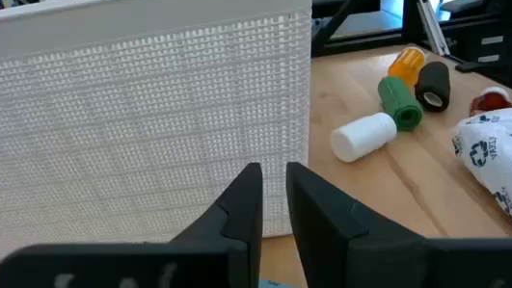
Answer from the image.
To separate the roll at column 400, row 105 from the gripper, is it good advice to move the roll toward the camera image's left? Return JSON. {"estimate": "no"}
If the roll were pushed a little toward the right edge of the frame, would it get farther from the centre? Return JSON. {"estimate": "yes"}
If the two vertical halves of the frame changed places, would the white bottle at column 358, row 138 be found to the right of the centre line? Return JSON. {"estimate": "no"}
